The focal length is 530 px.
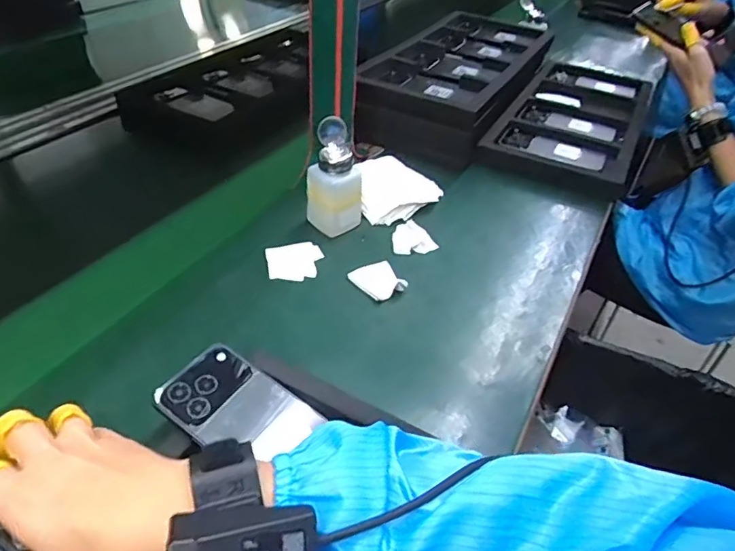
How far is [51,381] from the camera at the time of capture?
443mm

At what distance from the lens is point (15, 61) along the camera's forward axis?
3.739 feet

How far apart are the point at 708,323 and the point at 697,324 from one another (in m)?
0.019

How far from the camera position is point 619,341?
1571mm

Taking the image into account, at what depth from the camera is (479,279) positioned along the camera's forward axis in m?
0.597

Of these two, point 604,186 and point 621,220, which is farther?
point 621,220

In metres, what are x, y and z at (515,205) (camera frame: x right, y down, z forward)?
(0.202, -0.096, 0.722)

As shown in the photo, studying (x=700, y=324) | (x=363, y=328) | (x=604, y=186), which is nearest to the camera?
(x=363, y=328)

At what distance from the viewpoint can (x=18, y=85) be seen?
1162mm

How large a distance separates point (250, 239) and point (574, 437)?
535mm

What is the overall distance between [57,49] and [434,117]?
96.0cm

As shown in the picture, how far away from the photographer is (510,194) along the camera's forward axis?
743 mm

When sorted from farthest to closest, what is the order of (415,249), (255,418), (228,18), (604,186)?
(228,18), (604,186), (415,249), (255,418)

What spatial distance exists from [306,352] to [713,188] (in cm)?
68.2

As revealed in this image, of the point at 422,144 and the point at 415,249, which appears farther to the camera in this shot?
the point at 422,144

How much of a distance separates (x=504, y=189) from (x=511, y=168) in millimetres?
48

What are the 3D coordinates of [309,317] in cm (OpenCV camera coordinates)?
(-6.1, 4.5, 55.7)

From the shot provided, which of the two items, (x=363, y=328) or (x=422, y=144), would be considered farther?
(x=422, y=144)

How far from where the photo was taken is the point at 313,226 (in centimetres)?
65.2

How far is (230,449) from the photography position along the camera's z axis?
301 mm

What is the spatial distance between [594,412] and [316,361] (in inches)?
18.65

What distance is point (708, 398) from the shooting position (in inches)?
26.75

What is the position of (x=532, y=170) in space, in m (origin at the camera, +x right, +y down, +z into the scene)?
(0.243, -0.155, 0.776)
